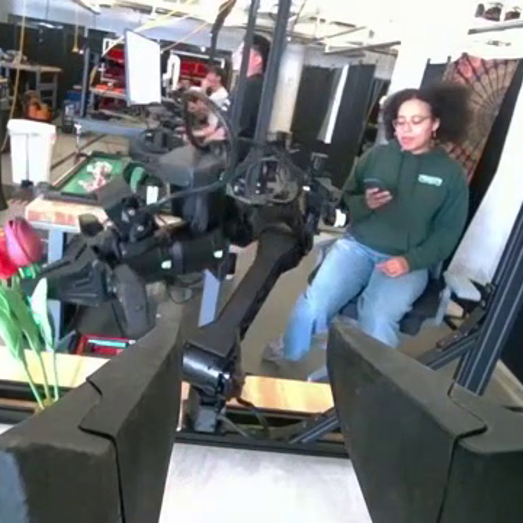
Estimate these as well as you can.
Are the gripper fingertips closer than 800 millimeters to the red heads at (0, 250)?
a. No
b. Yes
b

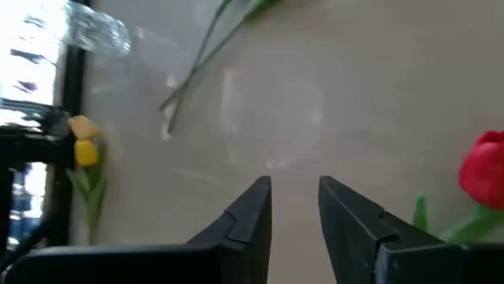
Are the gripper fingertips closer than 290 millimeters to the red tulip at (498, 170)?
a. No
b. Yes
b

